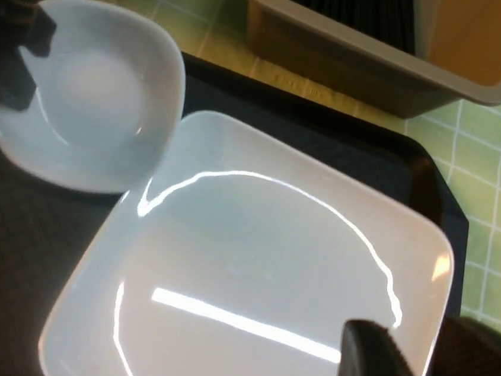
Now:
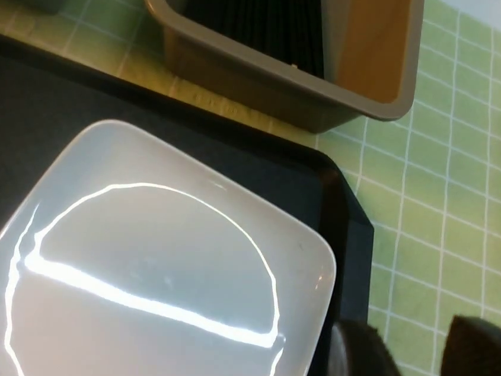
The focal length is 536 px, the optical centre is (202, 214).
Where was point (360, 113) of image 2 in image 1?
[460, 97]
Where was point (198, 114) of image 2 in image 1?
[281, 97]
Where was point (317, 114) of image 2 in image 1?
[408, 97]
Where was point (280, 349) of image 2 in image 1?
hidden
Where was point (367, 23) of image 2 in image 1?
[465, 0]
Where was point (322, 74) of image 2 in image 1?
[414, 55]
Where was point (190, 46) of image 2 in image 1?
[277, 24]
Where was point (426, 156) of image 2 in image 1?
out of view
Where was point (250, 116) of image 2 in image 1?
[334, 99]
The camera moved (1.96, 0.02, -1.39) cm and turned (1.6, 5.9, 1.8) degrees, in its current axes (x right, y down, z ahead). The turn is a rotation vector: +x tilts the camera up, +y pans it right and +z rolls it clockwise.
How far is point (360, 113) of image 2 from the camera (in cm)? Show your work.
Match in image 1: (460, 97)
Lens distortion: small
Corrected for the turn = (460, 97) rotated by (-1.6, -5.9, -1.8) degrees = (390, 110)
Shift in x = 390 - 360 = 30 px
Pixels from centre = 390 - 202 = 188 px
Depth = (focal length * move right - pixels from centre * move ahead) / shift = (536 * 1.96 - 188 * (-1.39)) / 30 = (1050.56 - (-261.32)) / 30 = 1311.88 / 30 = 43.7 cm
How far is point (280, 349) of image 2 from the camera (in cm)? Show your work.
Match in image 1: hidden, so can't triangulate
Estimated depth: about 41.9 cm
